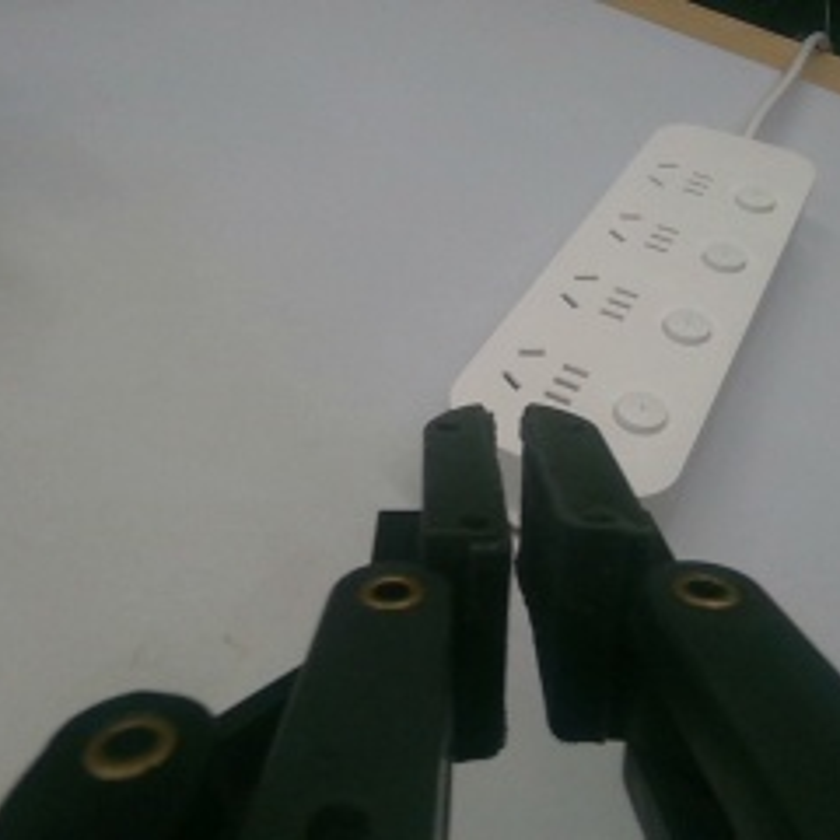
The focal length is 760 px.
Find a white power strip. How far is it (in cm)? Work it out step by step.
Pixel: (610, 348)
Opposite edges: (557, 258), (737, 343)
Size in the image = √((737 − 557)² + (343 − 258)²) = 199 px
Real size ≈ 6.4 cm
Depth = focal length × real size ÷ size in the image = 760 × 6.4 ÷ 199 = 24.4 cm
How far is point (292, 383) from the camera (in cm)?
25.8
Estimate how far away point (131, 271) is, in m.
0.296
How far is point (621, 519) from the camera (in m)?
0.066
